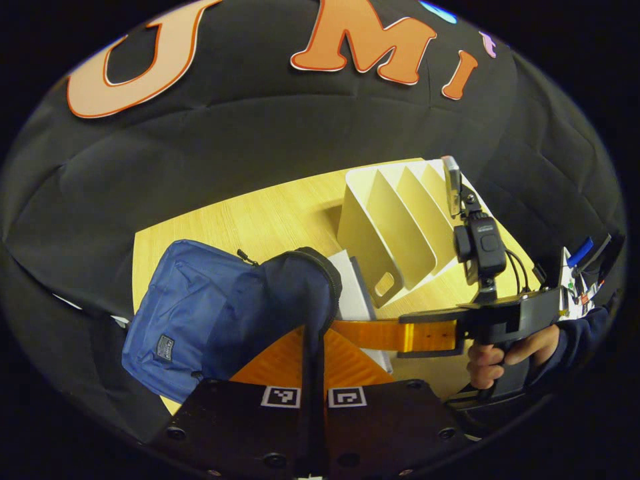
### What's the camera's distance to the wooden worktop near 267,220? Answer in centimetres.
53.8

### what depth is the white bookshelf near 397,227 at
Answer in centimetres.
41.5

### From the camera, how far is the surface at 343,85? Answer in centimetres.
35.6

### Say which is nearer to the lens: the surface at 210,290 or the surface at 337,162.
surface at 210,290

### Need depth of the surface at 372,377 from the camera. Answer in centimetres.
7.6

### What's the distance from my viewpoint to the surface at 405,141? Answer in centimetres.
62.4

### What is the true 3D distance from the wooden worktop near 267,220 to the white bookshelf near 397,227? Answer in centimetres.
32.0

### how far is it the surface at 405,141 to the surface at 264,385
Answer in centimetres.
78.8

